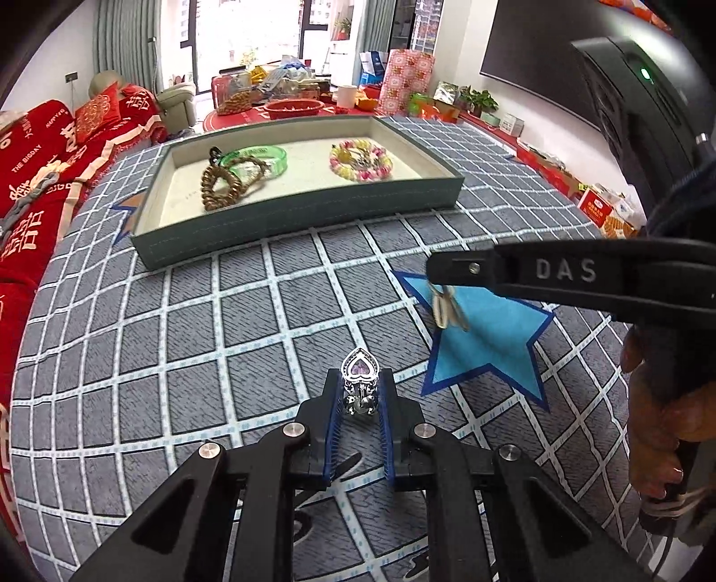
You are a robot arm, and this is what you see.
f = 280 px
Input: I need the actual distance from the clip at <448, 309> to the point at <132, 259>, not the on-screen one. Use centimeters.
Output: 25.1 cm
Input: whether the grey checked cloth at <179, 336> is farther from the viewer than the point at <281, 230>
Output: nope
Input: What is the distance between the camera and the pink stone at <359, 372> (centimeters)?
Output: 13.3 cm
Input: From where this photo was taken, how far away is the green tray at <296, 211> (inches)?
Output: 7.5 in
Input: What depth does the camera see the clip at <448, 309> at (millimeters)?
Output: 160 mm
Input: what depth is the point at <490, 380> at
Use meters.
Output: 0.149 m
